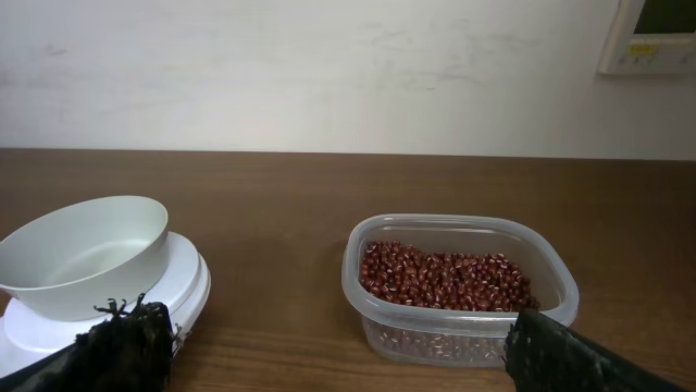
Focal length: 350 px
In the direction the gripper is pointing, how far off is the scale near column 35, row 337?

11.5 cm.

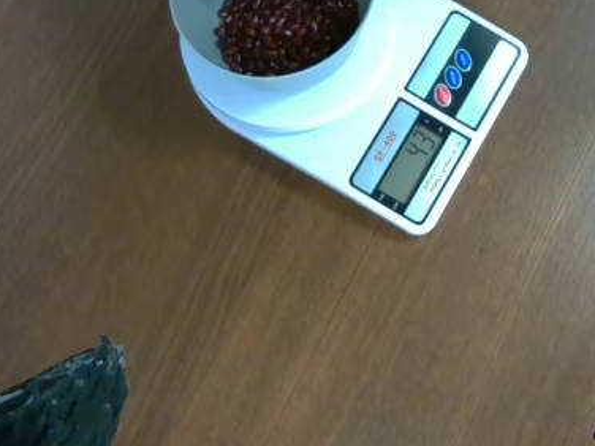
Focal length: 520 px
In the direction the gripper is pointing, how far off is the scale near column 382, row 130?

25.4 cm.

